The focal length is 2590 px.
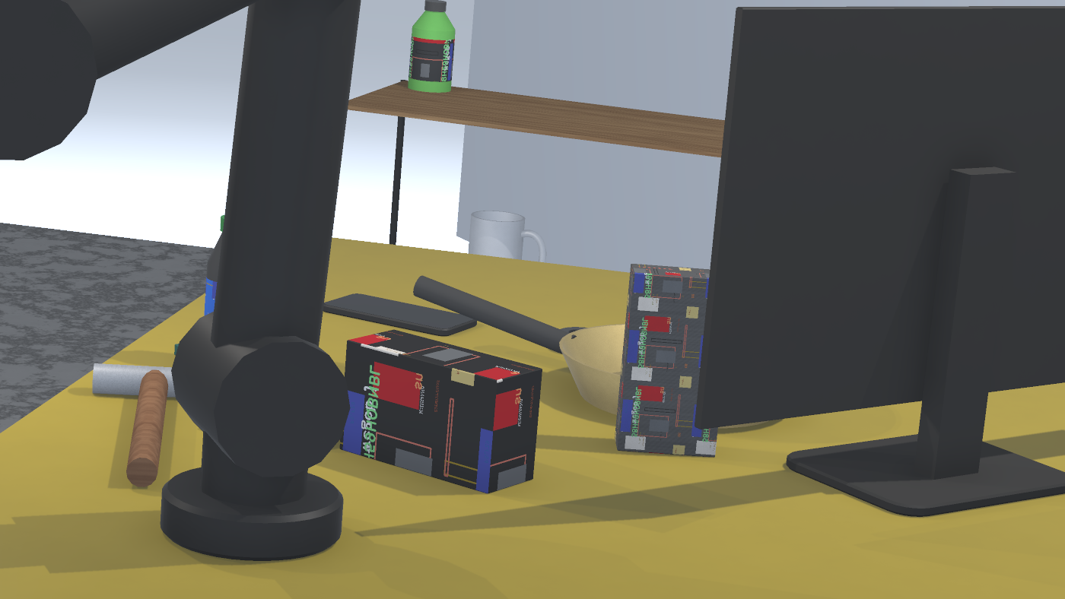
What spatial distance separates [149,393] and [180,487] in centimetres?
29.8

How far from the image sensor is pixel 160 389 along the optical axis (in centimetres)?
228.3

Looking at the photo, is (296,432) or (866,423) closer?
(296,432)

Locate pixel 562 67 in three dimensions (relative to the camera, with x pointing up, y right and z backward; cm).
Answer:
(63.3, 8.2, -706.0)

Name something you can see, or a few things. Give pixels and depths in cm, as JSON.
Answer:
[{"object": "hammer", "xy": [147, 413], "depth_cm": 220.0}]

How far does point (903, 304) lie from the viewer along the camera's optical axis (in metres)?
2.219

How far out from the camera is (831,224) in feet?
7.041

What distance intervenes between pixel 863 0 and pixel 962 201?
12.232 ft

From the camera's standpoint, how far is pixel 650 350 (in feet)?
7.467

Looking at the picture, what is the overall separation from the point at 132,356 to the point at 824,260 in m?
0.707

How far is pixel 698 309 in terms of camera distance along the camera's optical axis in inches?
89.32

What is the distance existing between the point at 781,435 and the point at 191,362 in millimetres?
655

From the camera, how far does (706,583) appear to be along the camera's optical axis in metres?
1.966

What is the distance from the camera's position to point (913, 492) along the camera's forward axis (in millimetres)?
2211

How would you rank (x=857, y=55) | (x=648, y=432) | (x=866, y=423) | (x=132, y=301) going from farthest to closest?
(x=132, y=301), (x=866, y=423), (x=648, y=432), (x=857, y=55)

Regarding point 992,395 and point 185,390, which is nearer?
point 185,390

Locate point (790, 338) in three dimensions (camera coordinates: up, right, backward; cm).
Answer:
(-3.2, 21.4, -214.8)

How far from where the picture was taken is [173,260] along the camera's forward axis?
7022 millimetres
